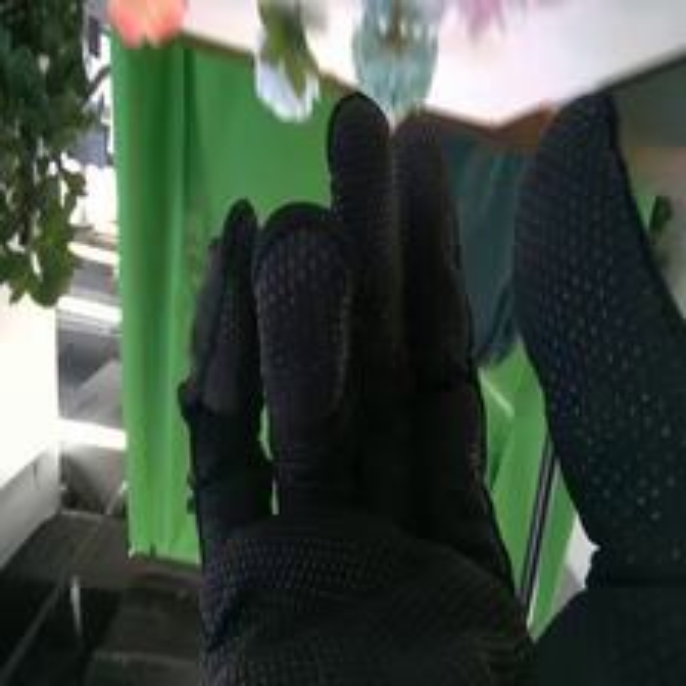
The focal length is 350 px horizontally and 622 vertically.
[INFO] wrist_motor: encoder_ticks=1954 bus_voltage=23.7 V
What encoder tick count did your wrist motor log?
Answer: 1954 ticks
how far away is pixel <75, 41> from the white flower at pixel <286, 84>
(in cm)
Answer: ~240.0 cm
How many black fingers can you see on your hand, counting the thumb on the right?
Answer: I can see five black fingers, including the thumb.
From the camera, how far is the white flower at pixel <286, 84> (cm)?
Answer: ~22.0 cm
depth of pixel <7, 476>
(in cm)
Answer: ~219.0 cm
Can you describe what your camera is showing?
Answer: A black, dotted-textured hand reaches in front of a bright green sheet, with blurry flowers on a pale surface along the top and leafy greenery at the left.
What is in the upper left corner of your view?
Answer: It is a plant with green leaves.
